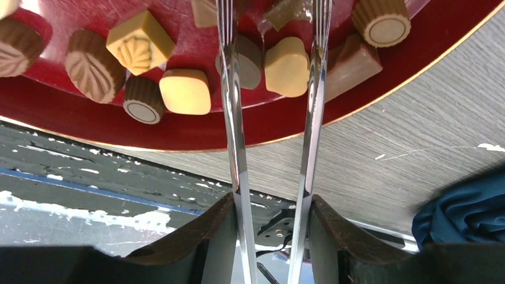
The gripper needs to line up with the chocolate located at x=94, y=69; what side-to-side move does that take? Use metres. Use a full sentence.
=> For the fingers to line up with the chocolate located at x=94, y=69, the hand should shift 0.085 m left.
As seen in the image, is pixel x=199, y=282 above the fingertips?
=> No.
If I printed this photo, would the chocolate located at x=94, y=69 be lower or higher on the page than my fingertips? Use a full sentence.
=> In the photo, the chocolate located at x=94, y=69 appears higher than the fingertips.
